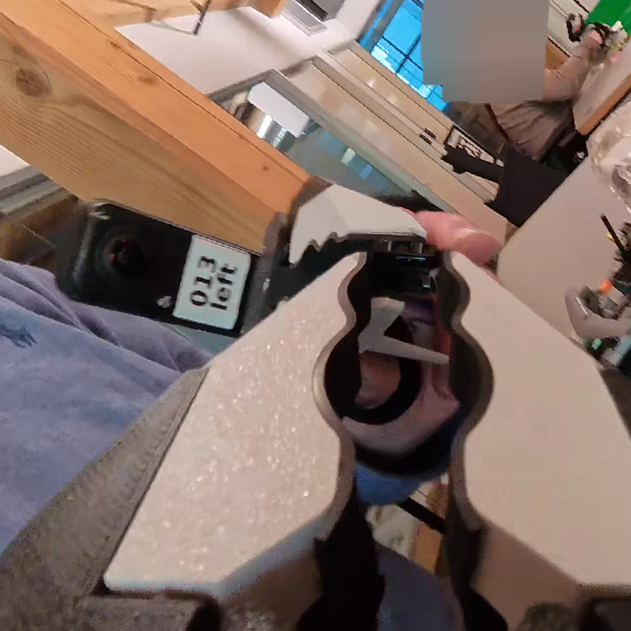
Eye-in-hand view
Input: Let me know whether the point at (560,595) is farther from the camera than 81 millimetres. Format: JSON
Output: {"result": false}
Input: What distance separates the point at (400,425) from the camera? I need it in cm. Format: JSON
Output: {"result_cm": 28.5}
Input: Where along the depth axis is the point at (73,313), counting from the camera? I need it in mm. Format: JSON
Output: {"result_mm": 456}
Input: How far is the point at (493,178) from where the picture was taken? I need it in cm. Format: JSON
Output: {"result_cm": 224.4}
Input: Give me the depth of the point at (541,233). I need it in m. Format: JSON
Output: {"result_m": 0.672}
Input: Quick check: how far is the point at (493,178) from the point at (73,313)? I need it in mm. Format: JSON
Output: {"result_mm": 2089}
